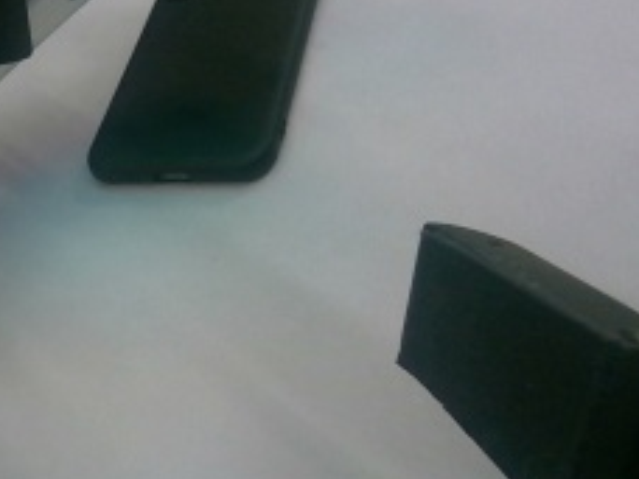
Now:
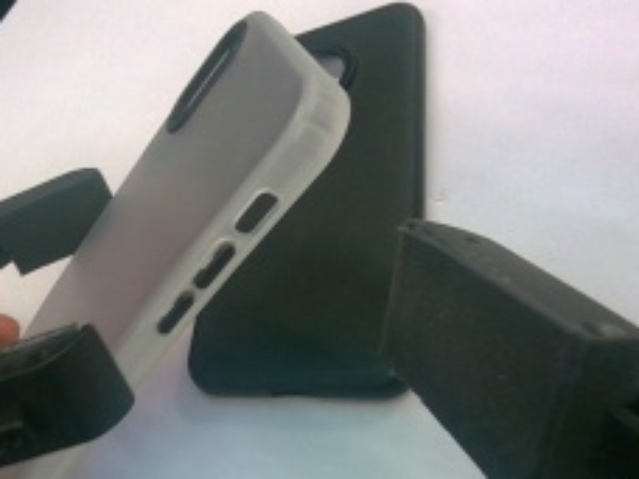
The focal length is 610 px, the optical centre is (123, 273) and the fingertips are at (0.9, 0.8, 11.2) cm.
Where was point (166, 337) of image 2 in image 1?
[73, 0]
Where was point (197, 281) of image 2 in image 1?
out of view
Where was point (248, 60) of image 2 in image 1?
out of view
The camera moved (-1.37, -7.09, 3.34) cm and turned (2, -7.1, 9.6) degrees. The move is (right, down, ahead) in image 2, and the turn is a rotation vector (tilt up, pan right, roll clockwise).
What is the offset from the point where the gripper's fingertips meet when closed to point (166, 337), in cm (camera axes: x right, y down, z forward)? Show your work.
Match in image 1: (73, 0)
Lens distortion: small
With the camera's turn undone = (73, 0) rotated by (-2, 7.1, -9.6) degrees = (106, 32)
Shift in y = 32 - 337 = -305 px
Pixels from centre = 32 - 273 = -241 px
Depth = (focal length * move down - pixels from centre * move ahead) / shift = (610 * (-7.09) - (-241) * 3.34) / (-305) = (-4324.9 - (-804.94)) / (-305) = -3519.96 / (-305) = 11.5 cm
Right of the camera = (x - centre x) * depth / focal length = (166 - 123) * 11.5 / 610 = 0.8 cm
Down from the camera = (y - centre y) * depth / focal length = (337 - 273) * 11.5 / 610 = 1.2 cm
Offset = (right, down, depth) - fingertips = (0.8, 1.2, 11.5) - (0.9, 0.8, 11.2) = (-0.1, 0.4, 0.3) cm
Is that point where the fingertips would close? yes
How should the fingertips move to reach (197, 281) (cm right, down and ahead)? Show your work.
Match in image 1: out of view, so can't triangulate
Depth by eye ~ 11.2 cm
Right of the camera = (x - centre x) * depth / focal length = (197 - 123) * 11.2 / 610 = 1.4 cm
Down from the camera = (y - centre y) * depth / focal length = (281 - 273) * 11.2 / 610 = 0.1 cm
Offset = (right, down, depth) - fingertips = (1.4, 0.1, 11.2) - (0.9, 0.8, 11.2) = (0.5, -0.7, 0.0) cm
Is that point where the fingertips would close? yes
